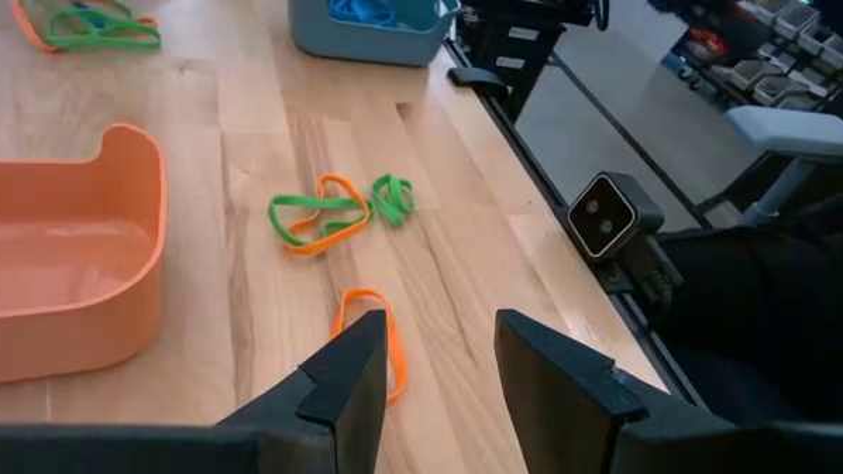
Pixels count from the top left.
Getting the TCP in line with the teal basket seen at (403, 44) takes 1 centimeter to the left and 10 centimeters up.
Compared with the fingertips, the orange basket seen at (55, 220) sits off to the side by 18 centimeters to the left.
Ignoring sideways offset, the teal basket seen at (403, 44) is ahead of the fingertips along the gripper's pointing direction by 36 centimeters.
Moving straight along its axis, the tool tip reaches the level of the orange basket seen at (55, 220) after 12 centimeters.
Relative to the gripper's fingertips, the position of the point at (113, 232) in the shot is higher.
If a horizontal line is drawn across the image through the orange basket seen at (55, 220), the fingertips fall below it.
